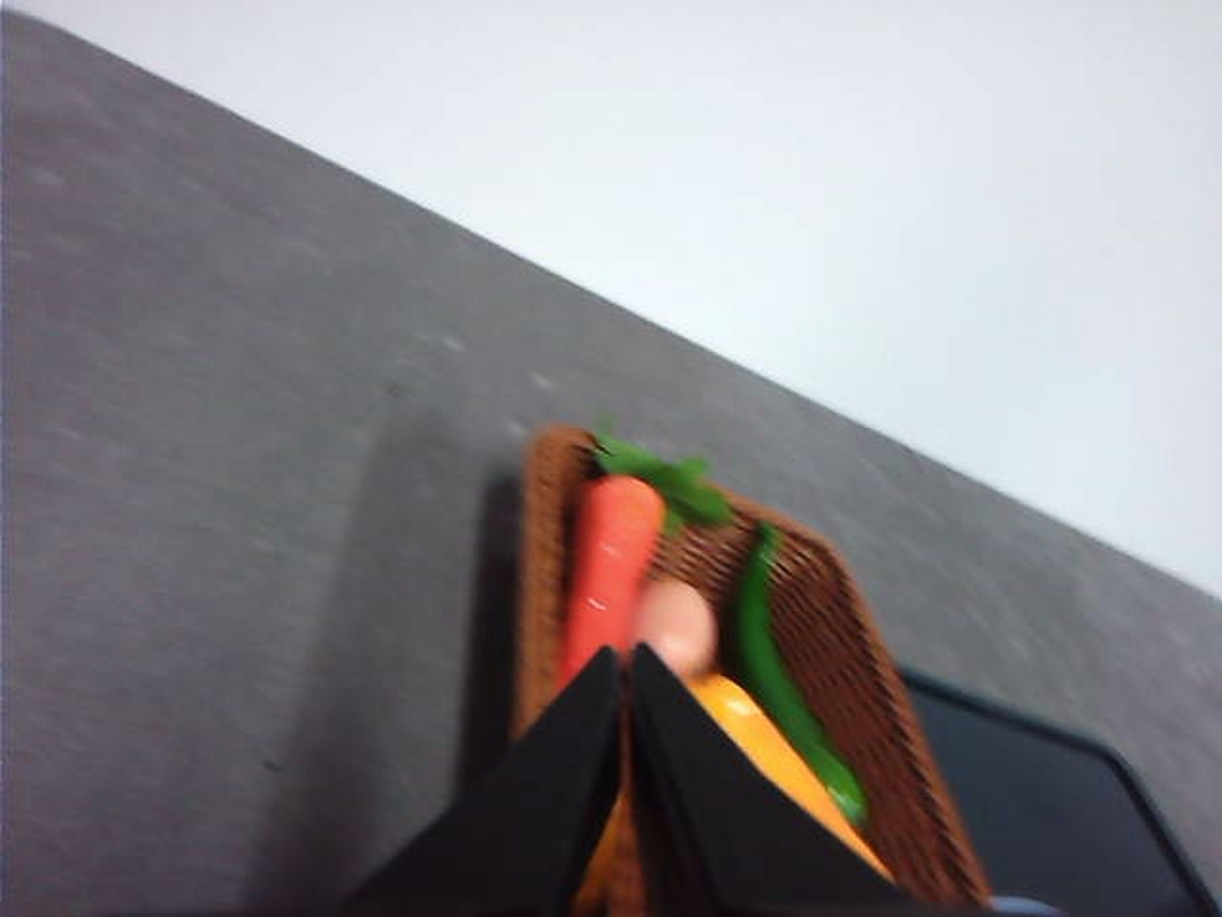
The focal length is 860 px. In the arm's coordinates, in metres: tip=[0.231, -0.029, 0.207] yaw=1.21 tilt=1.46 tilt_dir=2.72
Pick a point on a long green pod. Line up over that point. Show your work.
Long green pod: pixel (787, 692)
Going straight down, the gripper lands: below the image
Error right in the image ≈ 0.160 m
Error up in the image ≈ 0.211 m
Image right, in the arm's axes = (cos(yaw), sin(yaw)) = (cos(1.21), sin(1.21)) = (0.353, 0.936)
Image up, in the arm's axes = (-sin(yaw), cos(yaw)) = (-0.936, 0.353)
Move = error right * image right + error up * image up = 0.160 * (0.353, 0.936) + 0.211 * (-0.936, 0.353) = (-0.141, 0.224) m
New position = tip + move = (0.231, -0.029) + (-0.141, 0.224) = (0.090, 0.195) m
Length of the move = sqrt((-0.141)^2 + 0.224^2) = 0.265 m
Lined up before moving (within 0.02 m)? 0.265 >= 0.02, so no
